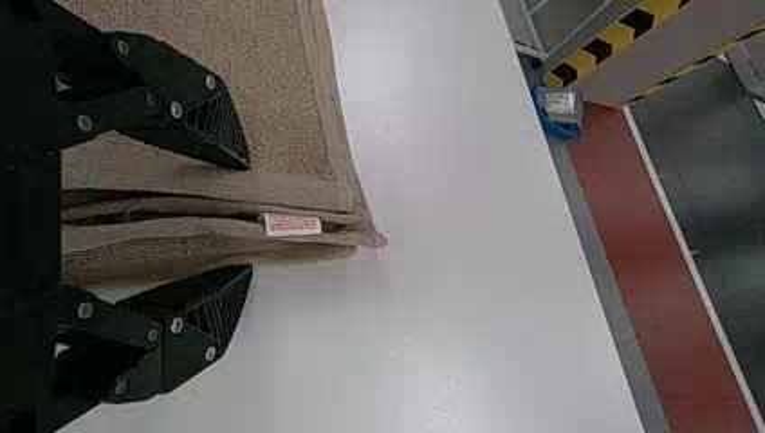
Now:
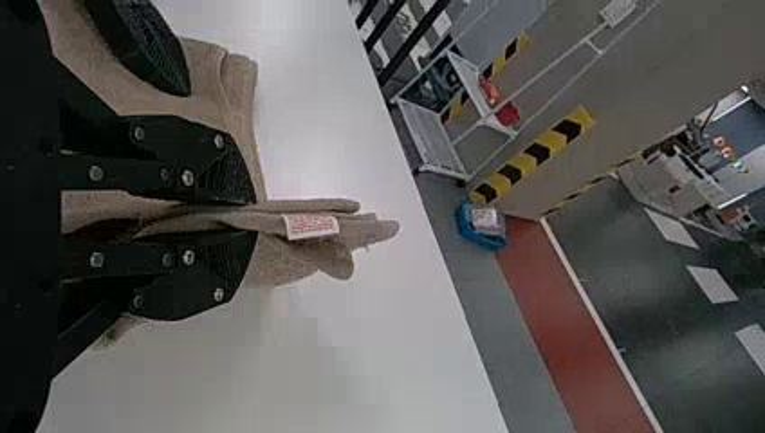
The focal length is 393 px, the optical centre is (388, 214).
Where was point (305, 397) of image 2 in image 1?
[378, 252]
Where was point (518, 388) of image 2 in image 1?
hidden
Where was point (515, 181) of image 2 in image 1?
[602, 59]
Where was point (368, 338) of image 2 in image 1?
[449, 196]
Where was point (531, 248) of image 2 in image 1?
[609, 139]
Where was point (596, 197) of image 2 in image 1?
[695, 84]
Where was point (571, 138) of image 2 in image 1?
[685, 1]
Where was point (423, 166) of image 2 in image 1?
hidden
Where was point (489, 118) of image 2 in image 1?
out of view
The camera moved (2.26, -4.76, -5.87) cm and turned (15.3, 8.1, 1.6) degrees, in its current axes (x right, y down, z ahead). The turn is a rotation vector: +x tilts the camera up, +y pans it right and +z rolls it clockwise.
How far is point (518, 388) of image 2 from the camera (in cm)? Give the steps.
Same point in image 1: hidden, so can't triangulate
Estimated depth ~ 172.6 cm
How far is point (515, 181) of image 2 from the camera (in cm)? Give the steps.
Same point in image 1: (602, 59)
Lens distortion: small
With the camera's turn undone = (602, 59) rotated by (-15.3, -8.1, -1.6) degrees = (521, 172)
Shift in y = 172 - 181 = -9 px, too small to triangulate
Estimated depth ~ 225.0 cm
